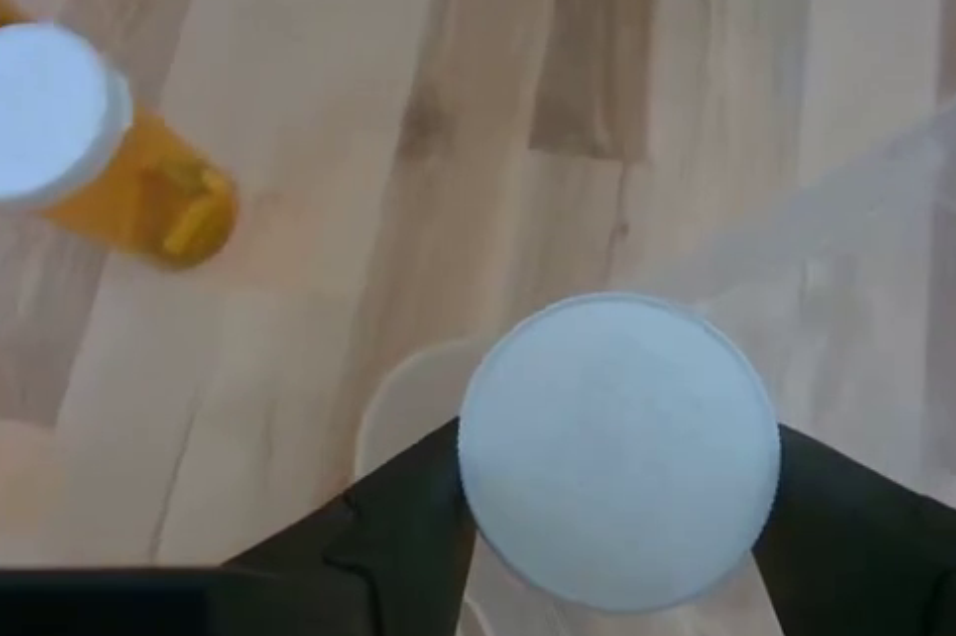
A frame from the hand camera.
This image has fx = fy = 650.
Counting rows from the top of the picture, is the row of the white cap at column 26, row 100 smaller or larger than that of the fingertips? The row number is smaller for the white cap at column 26, row 100.
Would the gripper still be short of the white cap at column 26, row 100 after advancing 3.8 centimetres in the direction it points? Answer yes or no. yes
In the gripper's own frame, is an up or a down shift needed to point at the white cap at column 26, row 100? You'd move up.
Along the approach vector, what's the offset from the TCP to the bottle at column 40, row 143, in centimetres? 5.7 centimetres forward.
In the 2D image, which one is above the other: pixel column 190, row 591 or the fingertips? The fingertips appear above pixel column 190, row 591 in the 2D image.
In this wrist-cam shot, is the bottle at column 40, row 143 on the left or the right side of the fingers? Left!
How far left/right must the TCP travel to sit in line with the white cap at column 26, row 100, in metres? Close to 0.133 metres left.
